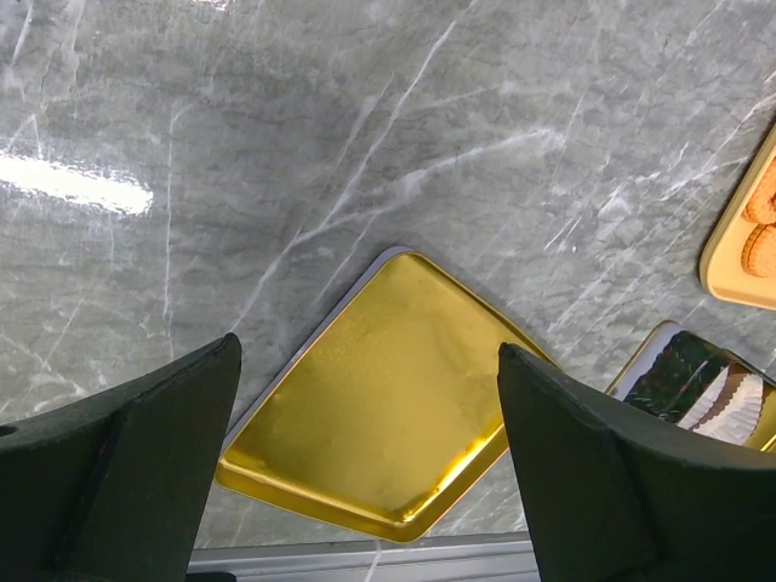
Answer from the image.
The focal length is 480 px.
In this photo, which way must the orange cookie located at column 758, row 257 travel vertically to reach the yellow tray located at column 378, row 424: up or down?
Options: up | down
down
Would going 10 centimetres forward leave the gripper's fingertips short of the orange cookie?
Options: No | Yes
Yes
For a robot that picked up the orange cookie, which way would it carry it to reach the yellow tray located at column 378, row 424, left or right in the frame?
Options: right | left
left
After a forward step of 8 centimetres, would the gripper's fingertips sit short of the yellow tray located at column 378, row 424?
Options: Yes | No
No
